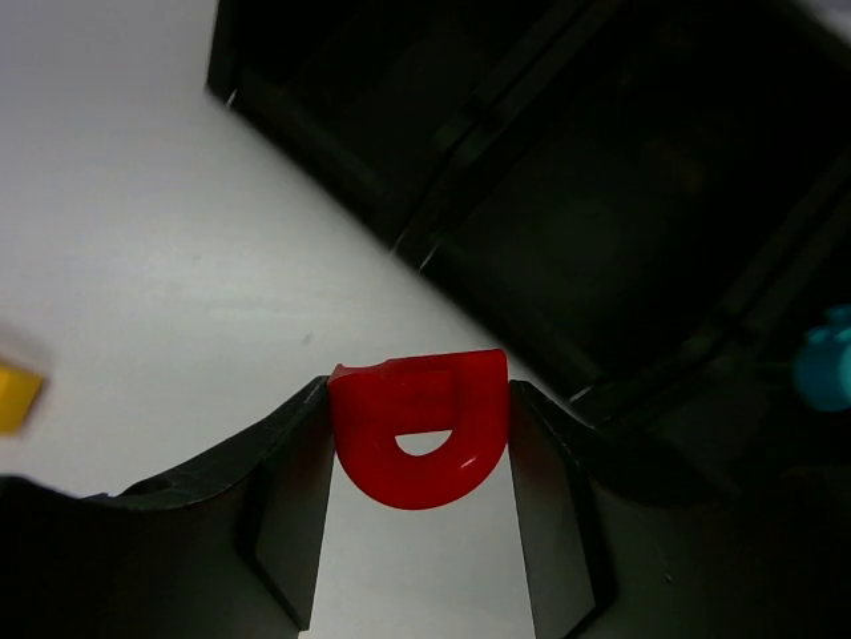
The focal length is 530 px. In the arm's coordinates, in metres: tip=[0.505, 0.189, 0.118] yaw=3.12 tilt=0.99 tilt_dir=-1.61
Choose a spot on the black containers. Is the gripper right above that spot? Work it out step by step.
Black containers: at (597, 200)
Where the gripper would land: (421, 390)
Error right in the image ~ 0.091 m
Error up in the image ~ 0.095 m
Image right, in the arm's axes = (cos(yaw), sin(yaw)) = (cos(3.12), sin(3.12)) = (-1.000, 0.022)
Image up, in the arm's axes = (-sin(yaw), cos(yaw)) = (-0.022, -1.000)
Move = error right * image right + error up * image up = 0.091 * (-1.000, 0.022) + 0.095 * (-0.022, -1.000) = (-0.093, -0.093) m
Target = tip + move = (0.505, 0.189) + (-0.093, -0.093) = (0.412, 0.096) m
Length of the move = sqrt((-0.093)**2 + (-0.093)**2) = 0.132 m
Lined up (within 0.02 m)? 0.132 >= 0.02, so no
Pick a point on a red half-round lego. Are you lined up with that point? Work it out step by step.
Red half-round lego: at (422, 426)
Where the gripper would land: (421, 390)
Error right in the image ~ -0.001 m
Error up in the image ~ -0.010 m
Image right, in the arm's axes = (cos(yaw), sin(yaw)) = (cos(3.12), sin(3.12)) = (-1.000, 0.022)
Image up, in the arm's axes = (-sin(yaw), cos(yaw)) = (-0.022, -1.000)
Move = error right * image right + error up * image up = -0.001 * (-1.000, 0.022) + (-0.010) * (-0.022, -1.000) = (0.001, 0.010) m
Target = tip + move = (0.505, 0.189) + (0.001, 0.010) = (0.506, 0.199) m
Length of the move = sqrt(0.001**2 + 0.010**2) = 0.010 m
Lined up (within 0.02 m)? 0.010 < 0.02, so yes
